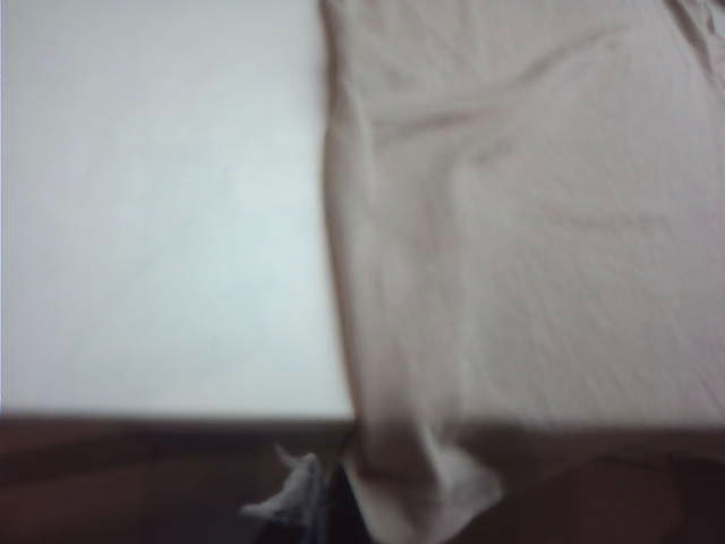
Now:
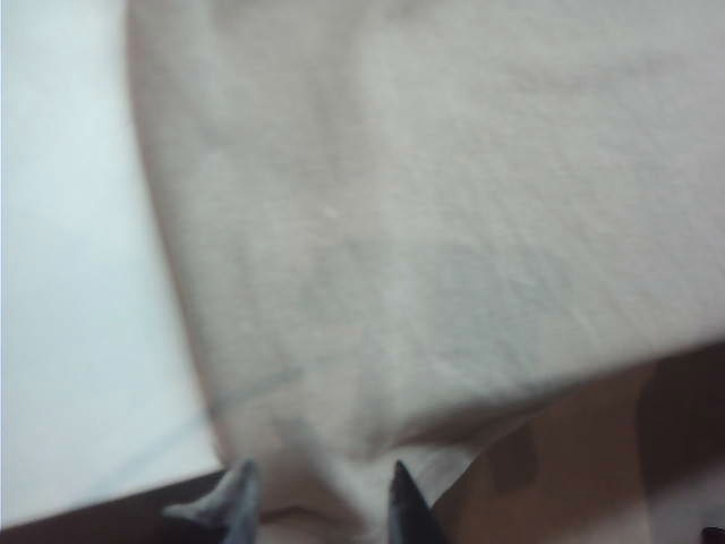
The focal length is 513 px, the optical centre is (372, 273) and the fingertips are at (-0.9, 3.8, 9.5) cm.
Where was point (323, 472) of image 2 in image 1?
[416, 435]
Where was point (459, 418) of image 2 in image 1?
[501, 439]
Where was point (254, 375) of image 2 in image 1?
[380, 357]
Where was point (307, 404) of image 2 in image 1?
[410, 384]
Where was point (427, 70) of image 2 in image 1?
[492, 197]
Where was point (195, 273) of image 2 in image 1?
[352, 287]
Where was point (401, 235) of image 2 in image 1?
[471, 293]
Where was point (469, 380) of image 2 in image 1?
[511, 405]
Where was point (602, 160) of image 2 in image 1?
[606, 278]
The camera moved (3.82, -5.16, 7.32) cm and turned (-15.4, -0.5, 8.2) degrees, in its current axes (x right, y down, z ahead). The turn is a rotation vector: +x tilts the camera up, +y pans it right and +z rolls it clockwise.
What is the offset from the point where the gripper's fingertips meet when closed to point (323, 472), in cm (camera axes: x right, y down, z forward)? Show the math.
Match in image 1: (416, 435)
Lens distortion: small
With the camera's turn undone = (416, 435) rotated by (15.4, 0.5, -8.2) degrees = (431, 285)
Disparity in y = 285 − 472 = -187 px
Pixels from centre = 285 − 273 = 12 px
Depth = (focal length × move down − pixels from centre × move ahead) / disparity = (513 × (-5.16) − 12 × 7.32) / (-187) = (-2647.08 − 87.84) / (-187) = -2734.92 / (-187) = 14.6 cm
Right of the camera = (x − centre x) × depth / focal length = (323 − 372) × 14.6 / 513 = -1.4 cm
Down from the camera = (y − centre y) × depth / focal length = (472 − 273) × 14.6 / 513 = 5.7 cm
Offset = (right, down, depth) − fingertips = (-1.4, 5.7, 14.6) − (-0.9, 3.8, 9.5) = (-0.5, 1.9, 5.1) cm
Between the fingers? no
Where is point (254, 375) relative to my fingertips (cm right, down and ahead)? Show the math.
Match in image 1: (380, 357)
Lens distortion: small
With the camera's turn undone = (380, 357) rotated by (15.4, 0.5, -8.2) degrees = (386, 216)
Disparity in y = 216 − 375 = -159 px
Pixels from centre = 216 − 273 = -57 px
Depth = (focal length × move down − pixels from centre × move ahead) / disparity = (513 × (-5.16) − (-57) × 7.32) / (-159) = (-2647.08 − (-417.24)) / (-159) = -2229.84 / (-159) = 14.0 cm
Right of the camera = (x − centre x) × depth / focal length = (254 − 372) × 14.0 / 513 = -3.2 cm
Down from the camera = (y − centre y) × depth / focal length = (375 − 273) × 14.0 / 513 = 2.8 cm
Offset = (right, down, depth) − fingertips = (-3.2, 2.8, 14.0) − (-0.9, 3.8, 9.5) = (-2.3, -1.0, 4.5) cm
Between the fingers? no
